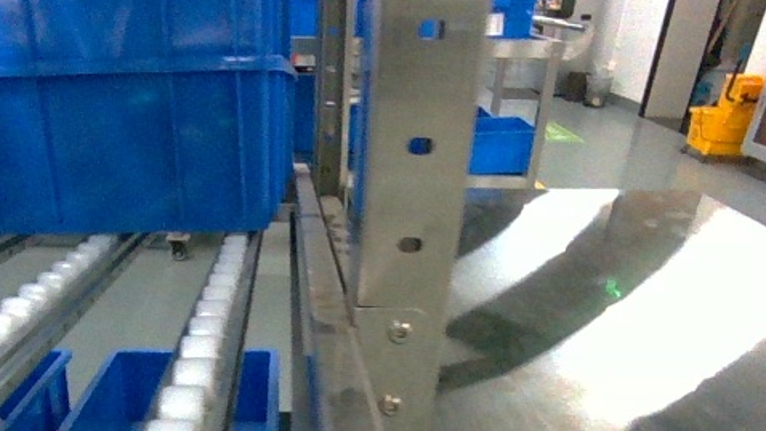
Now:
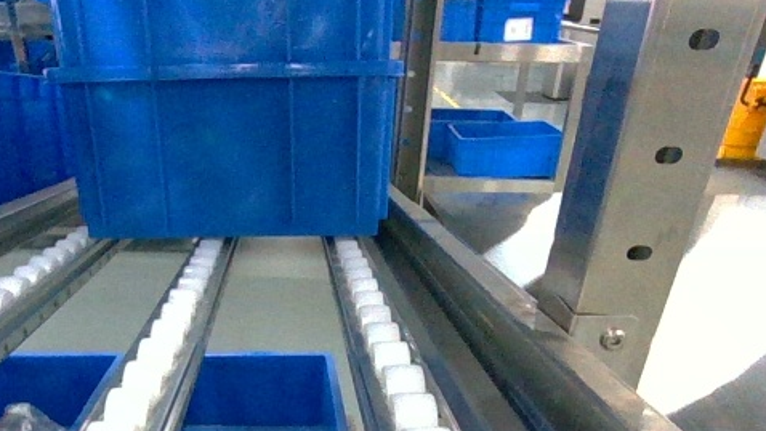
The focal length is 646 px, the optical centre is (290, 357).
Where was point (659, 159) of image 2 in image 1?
[412, 149]
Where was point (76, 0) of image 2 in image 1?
out of view
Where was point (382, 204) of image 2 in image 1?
[271, 199]
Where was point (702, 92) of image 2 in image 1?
[440, 82]
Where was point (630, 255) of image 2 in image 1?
[401, 247]
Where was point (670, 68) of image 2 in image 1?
[405, 57]
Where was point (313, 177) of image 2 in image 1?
[199, 172]
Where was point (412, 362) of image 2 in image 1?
[218, 355]
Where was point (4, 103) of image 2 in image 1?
out of view
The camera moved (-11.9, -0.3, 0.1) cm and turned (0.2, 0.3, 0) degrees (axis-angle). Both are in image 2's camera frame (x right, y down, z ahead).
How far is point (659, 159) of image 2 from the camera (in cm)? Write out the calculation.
Match in image 1: (412, 149)
Lens distortion: small
With the camera's turn undone = (412, 149) rotated by (-0.2, -0.3, 0) degrees = (408, 152)
Parallax in x = 408 - 659 = -251 px
Pixels from centre = 408 - 290 = 118 px
Depth = (focal length * move right - pixels from centre * move ahead) / parallax = (646 * (-11.9) - 118 * 0.1) / (-251) = (-7687.4 - 11.8) / (-251) = -7699.2 / (-251) = 30.7 cm
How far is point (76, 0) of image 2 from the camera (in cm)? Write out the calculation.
Match in image 1: out of view, so can't triangulate
Depth by eye ~ 59.2 cm
